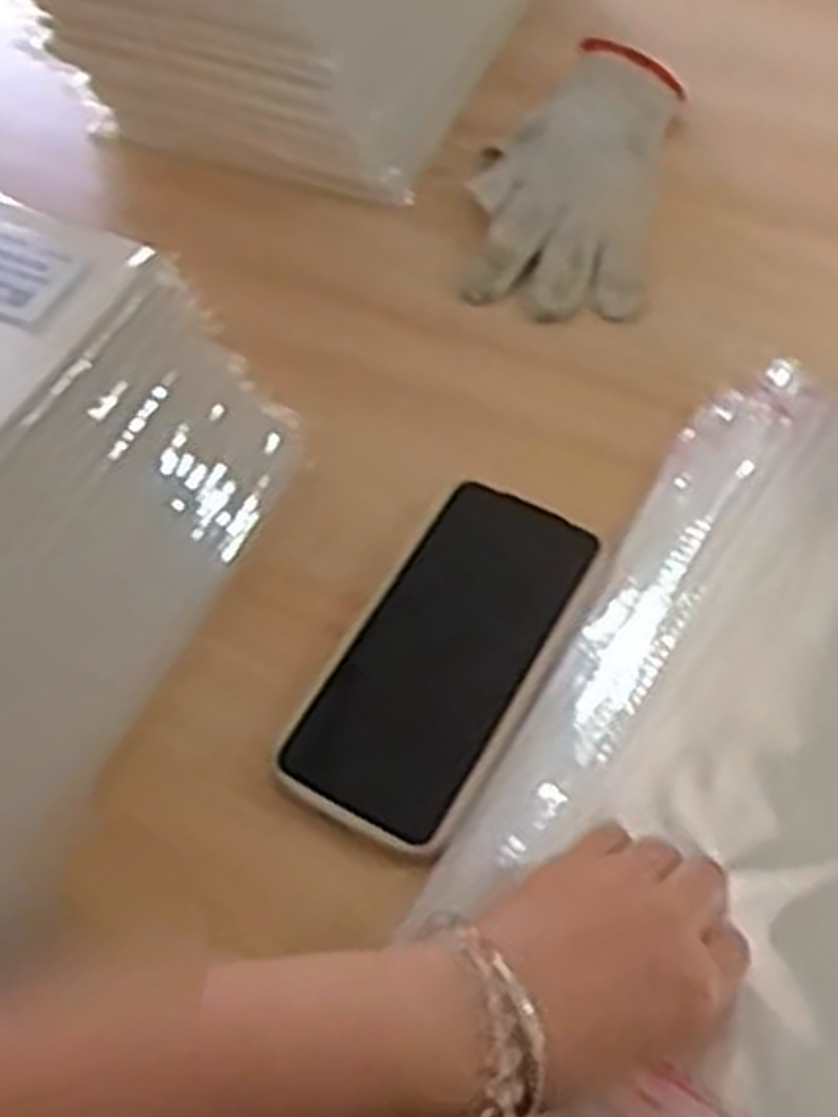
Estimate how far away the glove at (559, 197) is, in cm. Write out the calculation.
Edges: (598, 37), (539, 321)
True size across the line of sight ≈ 16.3 cm
Size in the image = √((598 - 539)² + (321 - 37)²) = 290 px
Focal length ≈ 1390 px
Distance from the camera = focal length × true size / size in the image = 1390 × 16.3 / 290 = 78.1 cm
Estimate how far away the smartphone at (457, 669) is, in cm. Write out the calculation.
Edges: (528, 501), (341, 826)
True size across the line of sight ≈ 16.1 cm
Size in the image = √((528 - 341)² + (826 - 501)²) = 375 px
Distance from the camera = focal length × true size / size in the image = 1390 × 16.1 / 375 = 59.7 cm
